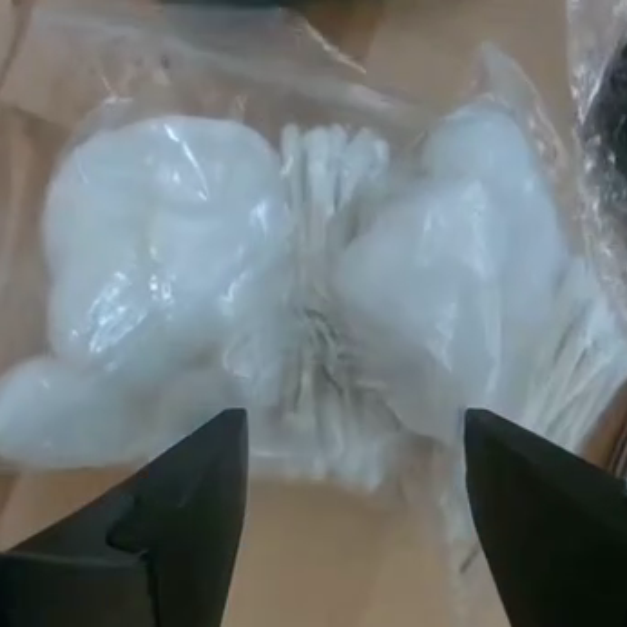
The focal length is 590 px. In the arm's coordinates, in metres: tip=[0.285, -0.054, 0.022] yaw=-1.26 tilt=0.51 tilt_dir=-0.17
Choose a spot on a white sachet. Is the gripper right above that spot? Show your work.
White sachet: pixel (308, 310)
Going straight down, the gripper lands at: (336, 427)
Offset right in the picture ≈ -0.008 m
Offset up in the picture ≈ 0.025 m
Picture right, in the arm's axes = (cos(yaw), sin(yaw)) = (cos(-1.26), sin(-1.26)) = (0.306, -0.952)
Picture up, in the arm's axes = (-sin(yaw), cos(yaw)) = (0.952, 0.306)
Move = offset right · picture right + offset up · picture up = -0.008 · (0.306, -0.952) + 0.025 · (0.952, 0.306) = (0.021, 0.015) m
Goal = tip + move = (0.285, -0.054) + (0.021, 0.015) = (0.306, -0.039) m
Distance to move = √(0.021² + 0.015²) = 0.026 m
Lined up (within 0.02 m)? 0.026 ≥ 0.02, so no
